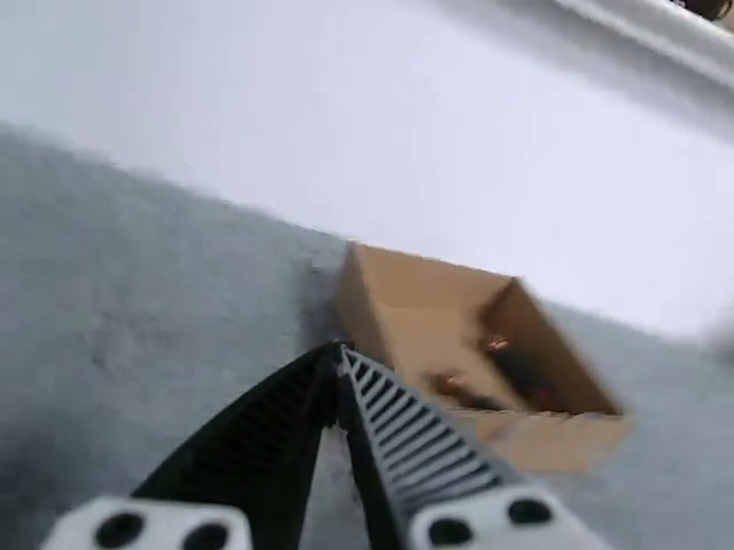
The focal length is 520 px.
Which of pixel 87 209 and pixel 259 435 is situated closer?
pixel 259 435

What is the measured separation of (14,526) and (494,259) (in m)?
0.419

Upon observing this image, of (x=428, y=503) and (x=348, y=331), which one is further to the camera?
(x=348, y=331)

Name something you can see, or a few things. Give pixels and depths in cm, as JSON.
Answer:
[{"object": "box", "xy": [413, 303], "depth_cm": 40.9}]

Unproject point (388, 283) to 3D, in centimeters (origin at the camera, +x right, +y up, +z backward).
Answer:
(1.6, -0.6, -39.2)

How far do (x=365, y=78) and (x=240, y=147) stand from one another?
0.120 metres

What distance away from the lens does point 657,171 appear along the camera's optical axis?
0.458 metres

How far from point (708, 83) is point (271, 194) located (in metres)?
0.378

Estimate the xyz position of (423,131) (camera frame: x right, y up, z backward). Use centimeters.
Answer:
(4.8, 12.2, -43.7)

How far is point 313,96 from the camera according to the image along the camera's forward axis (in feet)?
1.383

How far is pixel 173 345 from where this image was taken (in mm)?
289

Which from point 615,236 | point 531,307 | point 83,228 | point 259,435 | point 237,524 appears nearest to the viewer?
point 237,524

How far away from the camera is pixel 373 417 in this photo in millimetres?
104

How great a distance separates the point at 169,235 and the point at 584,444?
0.306 metres

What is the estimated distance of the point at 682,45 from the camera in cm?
41.1

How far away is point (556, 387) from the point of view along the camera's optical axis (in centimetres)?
36.2

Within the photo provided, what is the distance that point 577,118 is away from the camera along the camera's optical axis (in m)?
0.433

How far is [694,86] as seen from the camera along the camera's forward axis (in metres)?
0.423
